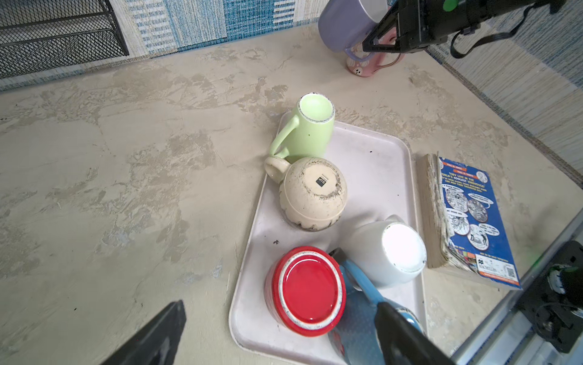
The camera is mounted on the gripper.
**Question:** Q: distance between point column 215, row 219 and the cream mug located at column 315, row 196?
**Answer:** 16.6 centimeters.

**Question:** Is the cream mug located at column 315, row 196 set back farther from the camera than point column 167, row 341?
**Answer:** Yes.

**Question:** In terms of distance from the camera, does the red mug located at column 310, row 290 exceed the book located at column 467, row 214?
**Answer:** No.

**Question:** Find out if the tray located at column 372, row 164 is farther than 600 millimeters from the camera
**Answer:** No.

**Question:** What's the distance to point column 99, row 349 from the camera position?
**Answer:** 24.3 centimeters.

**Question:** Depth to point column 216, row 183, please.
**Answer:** 35.0 centimeters.

